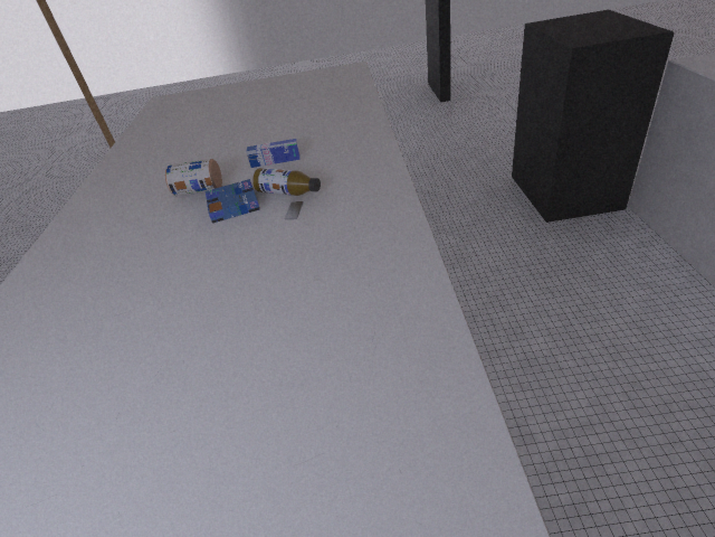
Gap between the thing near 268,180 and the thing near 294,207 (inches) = 0.7
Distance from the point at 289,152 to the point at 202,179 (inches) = 9.1
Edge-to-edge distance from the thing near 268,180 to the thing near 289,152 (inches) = 4.2
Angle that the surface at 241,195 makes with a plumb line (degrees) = 90
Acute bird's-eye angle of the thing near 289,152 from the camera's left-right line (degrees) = 6
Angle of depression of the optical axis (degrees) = 39
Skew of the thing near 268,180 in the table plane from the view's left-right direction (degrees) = 23
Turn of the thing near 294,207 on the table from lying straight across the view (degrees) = 83
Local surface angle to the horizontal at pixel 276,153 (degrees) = 90
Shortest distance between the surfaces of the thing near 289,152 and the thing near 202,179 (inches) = 3.2
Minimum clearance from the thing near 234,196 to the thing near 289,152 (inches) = 4.4
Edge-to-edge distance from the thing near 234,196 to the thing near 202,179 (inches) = 0.4
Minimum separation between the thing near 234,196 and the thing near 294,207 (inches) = 2.6
